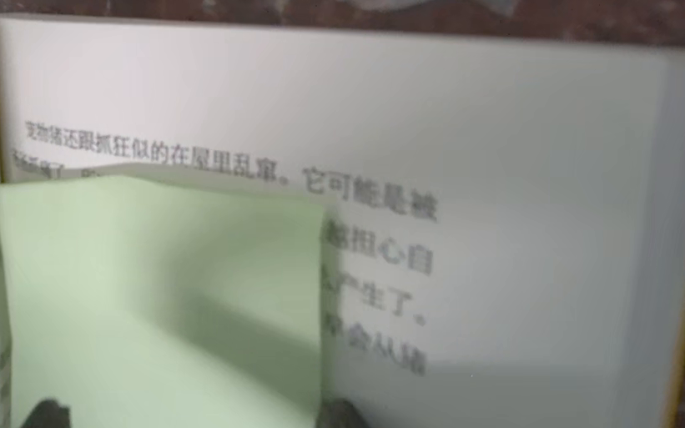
**Determine whether point [163, 300] is positioned farther from the camera than point [603, 172].**
yes

**What's the range from the camera to point [561, 365] (inches)? Leave out the unit.**
3.7

**Can you measure point [382, 345] to point [561, 365] (inches)? Leave out the unit.**
1.0

**Where along the depth axis is point [533, 318], counting from the camera (inches)? Leave out the unit.**
3.6

**What distance is point [382, 345] from the camera at (inches)? Leave out the unit.**
3.9

**How much distance lies between point [163, 300] and point [245, 226], point to point (inches)? Leave out the unit.**
1.0

